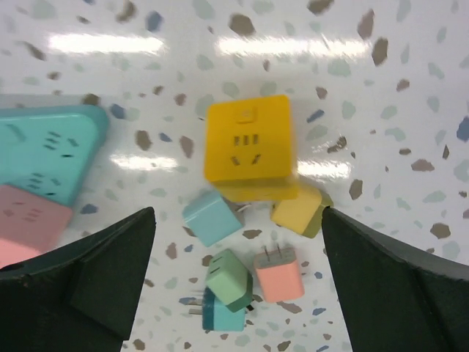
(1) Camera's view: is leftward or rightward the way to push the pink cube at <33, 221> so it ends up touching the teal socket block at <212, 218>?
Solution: rightward
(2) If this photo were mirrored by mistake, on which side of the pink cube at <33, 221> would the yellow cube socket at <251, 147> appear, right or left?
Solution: left
